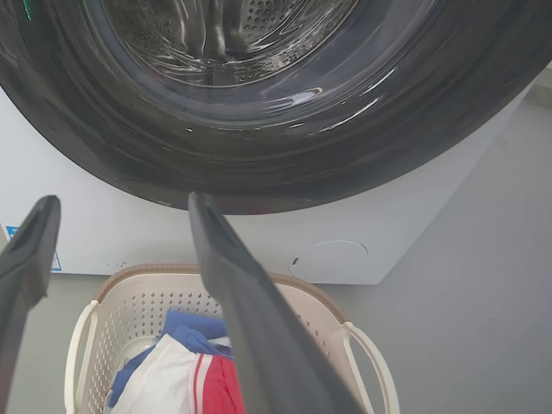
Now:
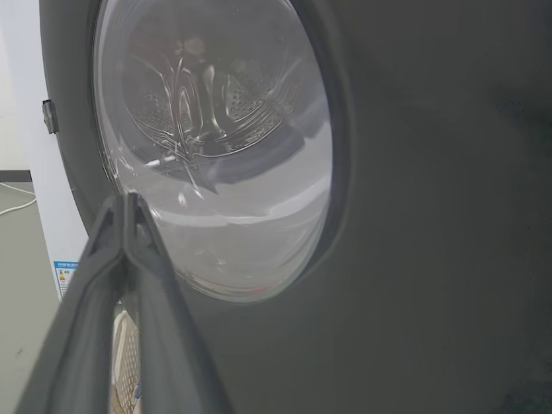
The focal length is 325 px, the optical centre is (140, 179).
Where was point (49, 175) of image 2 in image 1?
out of view
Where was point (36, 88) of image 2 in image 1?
out of view
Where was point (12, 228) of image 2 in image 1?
out of view
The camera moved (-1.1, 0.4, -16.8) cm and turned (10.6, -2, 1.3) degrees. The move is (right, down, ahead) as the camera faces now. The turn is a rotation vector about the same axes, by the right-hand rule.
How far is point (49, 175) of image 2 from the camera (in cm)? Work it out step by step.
In image 1: out of view, so can't triangulate
Depth ≈ 54.1 cm
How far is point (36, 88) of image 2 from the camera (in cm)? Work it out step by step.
In image 1: out of view, so can't triangulate
Depth ≈ 46.5 cm
